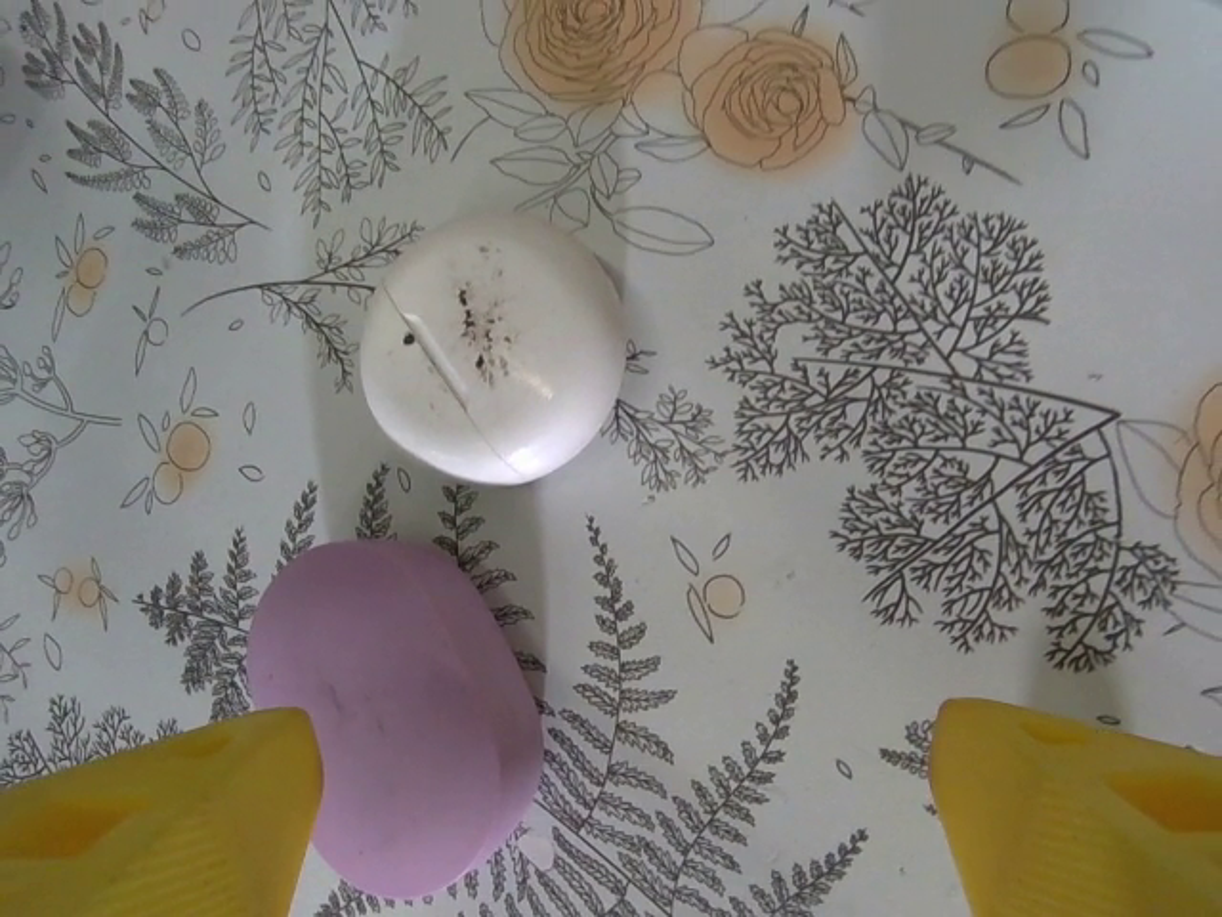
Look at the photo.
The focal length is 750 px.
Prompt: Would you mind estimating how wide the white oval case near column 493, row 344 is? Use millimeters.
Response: Roughly 47mm.

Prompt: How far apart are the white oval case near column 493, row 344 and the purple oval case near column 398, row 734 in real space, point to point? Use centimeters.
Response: ~6.5cm

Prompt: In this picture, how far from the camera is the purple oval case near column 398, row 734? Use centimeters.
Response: 11.9cm from the camera.

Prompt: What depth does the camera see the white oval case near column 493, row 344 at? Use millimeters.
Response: 124mm.

